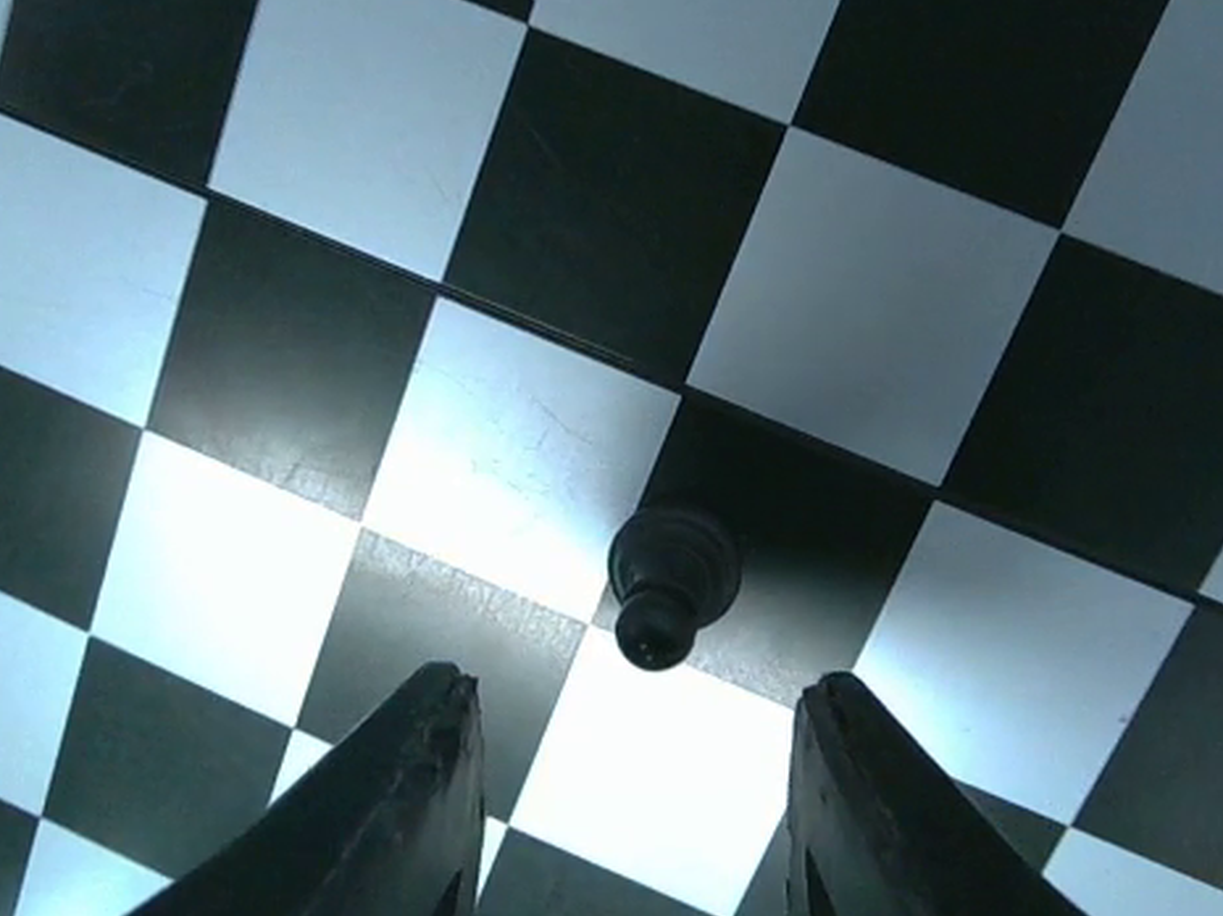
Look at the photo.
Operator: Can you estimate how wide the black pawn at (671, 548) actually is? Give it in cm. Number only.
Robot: 1.4
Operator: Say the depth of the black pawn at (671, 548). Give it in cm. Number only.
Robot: 11.6
